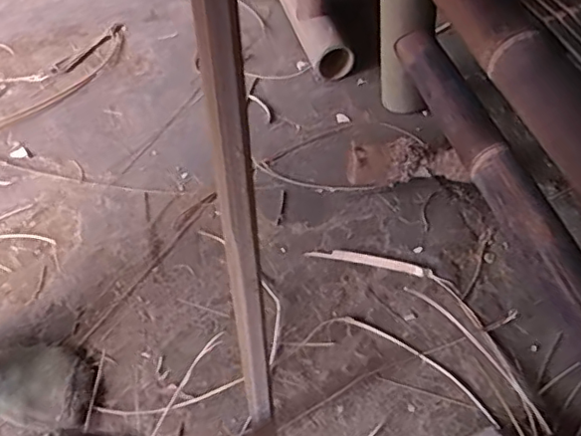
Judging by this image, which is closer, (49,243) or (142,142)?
(49,243)

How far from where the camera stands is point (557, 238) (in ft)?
2.041

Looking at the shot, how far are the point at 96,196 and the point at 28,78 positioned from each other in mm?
366

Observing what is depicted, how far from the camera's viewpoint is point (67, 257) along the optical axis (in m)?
0.882

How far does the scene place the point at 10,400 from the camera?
706 millimetres

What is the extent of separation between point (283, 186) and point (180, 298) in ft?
0.779

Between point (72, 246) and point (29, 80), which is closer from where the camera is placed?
point (72, 246)

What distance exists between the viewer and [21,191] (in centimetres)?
96.2

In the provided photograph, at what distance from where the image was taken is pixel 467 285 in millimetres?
803

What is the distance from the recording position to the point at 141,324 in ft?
2.616

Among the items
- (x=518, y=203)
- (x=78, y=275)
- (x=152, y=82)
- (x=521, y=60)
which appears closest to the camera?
(x=521, y=60)

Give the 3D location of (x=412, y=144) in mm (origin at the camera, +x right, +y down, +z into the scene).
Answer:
(182, -109, 854)

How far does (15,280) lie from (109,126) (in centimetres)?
31.4

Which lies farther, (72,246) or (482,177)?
(72,246)

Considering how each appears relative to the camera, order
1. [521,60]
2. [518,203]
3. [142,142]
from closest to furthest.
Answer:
[521,60] < [518,203] < [142,142]

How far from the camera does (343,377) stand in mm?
733

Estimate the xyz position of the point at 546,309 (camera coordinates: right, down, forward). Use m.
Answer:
(0.329, 0.117, 0.729)

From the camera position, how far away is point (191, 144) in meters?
0.978

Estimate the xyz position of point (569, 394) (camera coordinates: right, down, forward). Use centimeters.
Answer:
(33.9, 21.4, 68.8)

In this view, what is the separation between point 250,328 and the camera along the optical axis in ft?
0.947

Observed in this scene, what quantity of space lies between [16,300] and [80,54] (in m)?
0.550

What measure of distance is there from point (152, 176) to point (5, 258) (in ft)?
0.819

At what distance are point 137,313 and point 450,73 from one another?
1.784ft
